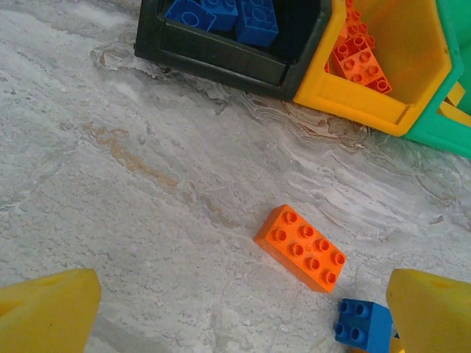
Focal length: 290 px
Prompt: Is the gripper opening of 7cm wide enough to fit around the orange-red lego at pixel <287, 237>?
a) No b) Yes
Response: b

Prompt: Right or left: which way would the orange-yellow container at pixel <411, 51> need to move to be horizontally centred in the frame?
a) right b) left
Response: b

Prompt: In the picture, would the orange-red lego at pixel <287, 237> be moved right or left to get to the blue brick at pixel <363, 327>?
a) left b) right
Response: b

